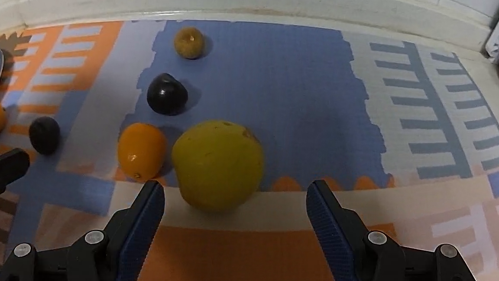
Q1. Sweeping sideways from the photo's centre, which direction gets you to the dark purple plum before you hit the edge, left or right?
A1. Left

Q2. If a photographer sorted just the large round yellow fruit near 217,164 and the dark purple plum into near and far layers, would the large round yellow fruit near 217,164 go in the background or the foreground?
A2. The foreground

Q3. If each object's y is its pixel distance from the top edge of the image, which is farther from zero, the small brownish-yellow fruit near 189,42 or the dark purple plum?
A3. The dark purple plum

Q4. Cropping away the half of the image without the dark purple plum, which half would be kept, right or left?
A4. Left

